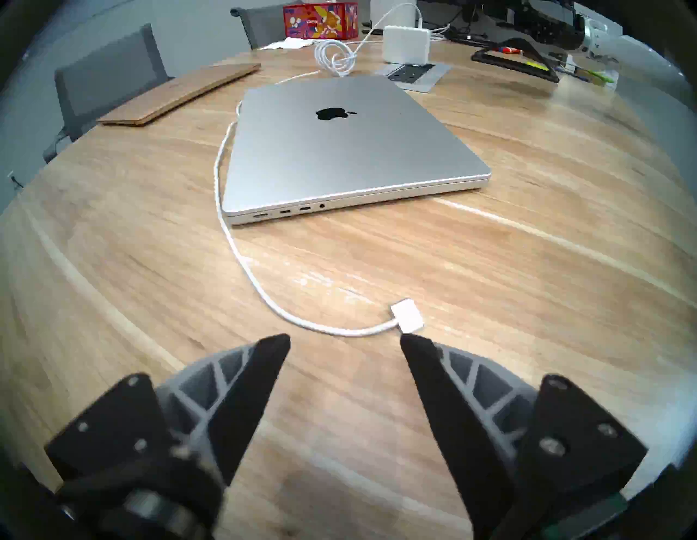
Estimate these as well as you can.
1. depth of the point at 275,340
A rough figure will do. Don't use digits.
eleven centimetres
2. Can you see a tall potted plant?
no
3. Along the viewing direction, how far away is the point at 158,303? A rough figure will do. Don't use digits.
sixteen centimetres
